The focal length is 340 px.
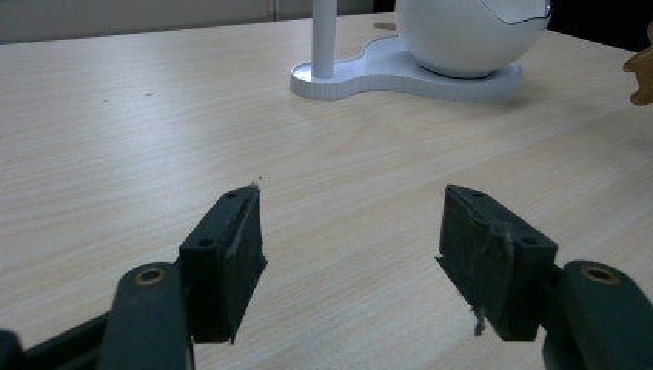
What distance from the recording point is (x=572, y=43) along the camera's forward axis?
496 mm

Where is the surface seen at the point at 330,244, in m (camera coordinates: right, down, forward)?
(0.002, 0.029, 0.164)

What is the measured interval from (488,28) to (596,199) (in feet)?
0.487

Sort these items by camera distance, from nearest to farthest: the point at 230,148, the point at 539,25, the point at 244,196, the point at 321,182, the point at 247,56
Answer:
the point at 244,196 < the point at 321,182 < the point at 230,148 < the point at 539,25 < the point at 247,56

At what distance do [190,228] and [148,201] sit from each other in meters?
0.034

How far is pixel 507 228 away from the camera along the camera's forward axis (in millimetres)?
74

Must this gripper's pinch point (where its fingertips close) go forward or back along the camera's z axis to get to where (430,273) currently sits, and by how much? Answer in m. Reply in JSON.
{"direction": "forward", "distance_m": 0.040}

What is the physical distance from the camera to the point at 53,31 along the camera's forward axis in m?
1.218

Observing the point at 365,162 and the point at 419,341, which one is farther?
the point at 365,162

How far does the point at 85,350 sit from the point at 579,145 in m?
0.316

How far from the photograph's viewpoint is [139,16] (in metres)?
1.345

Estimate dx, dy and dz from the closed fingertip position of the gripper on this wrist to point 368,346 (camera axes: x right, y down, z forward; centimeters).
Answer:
(0.6, 5.3, 1.2)

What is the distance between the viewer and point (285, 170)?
0.209 meters

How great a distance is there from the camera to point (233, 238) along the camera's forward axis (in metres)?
0.079

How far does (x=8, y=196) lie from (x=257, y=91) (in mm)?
186

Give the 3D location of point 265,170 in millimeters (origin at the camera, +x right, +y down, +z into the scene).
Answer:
(-38, -9, 208)

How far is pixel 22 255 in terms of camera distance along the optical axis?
5.81 inches

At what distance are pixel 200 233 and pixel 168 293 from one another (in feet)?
0.052

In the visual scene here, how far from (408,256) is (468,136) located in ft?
0.455

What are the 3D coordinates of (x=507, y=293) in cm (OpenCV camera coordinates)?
(3.9, 2.3, 7.1)

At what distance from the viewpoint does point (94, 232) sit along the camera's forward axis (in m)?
0.161

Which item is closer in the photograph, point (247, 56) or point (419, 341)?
point (419, 341)

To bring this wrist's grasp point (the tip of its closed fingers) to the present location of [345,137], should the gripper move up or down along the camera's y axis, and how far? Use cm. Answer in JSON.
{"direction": "up", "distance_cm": 4.2}

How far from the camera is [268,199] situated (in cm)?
18.7

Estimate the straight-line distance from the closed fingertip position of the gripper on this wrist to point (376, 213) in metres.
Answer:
0.072

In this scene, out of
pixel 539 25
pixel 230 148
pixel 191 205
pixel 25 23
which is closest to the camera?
pixel 191 205

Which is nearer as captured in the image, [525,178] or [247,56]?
[525,178]
